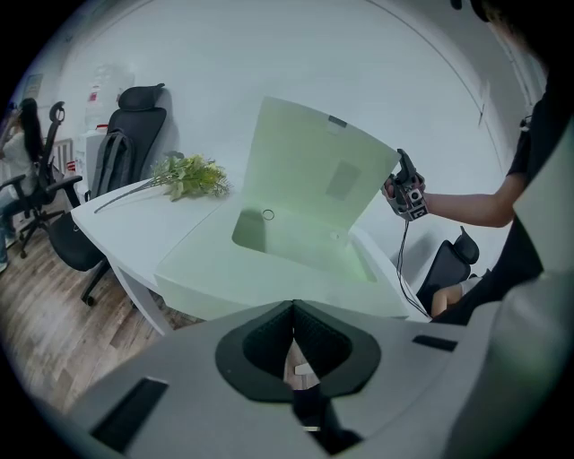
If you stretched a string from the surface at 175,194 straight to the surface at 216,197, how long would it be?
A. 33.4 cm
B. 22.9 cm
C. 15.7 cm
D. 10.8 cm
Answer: D
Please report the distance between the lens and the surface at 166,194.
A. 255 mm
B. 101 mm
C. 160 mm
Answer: A
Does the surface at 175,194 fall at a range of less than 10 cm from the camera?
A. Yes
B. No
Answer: B
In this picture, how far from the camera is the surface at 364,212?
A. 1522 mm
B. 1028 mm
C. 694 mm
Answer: C
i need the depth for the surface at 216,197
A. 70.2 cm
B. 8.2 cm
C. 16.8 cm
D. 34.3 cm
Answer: D
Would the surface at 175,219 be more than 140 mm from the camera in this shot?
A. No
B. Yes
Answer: B
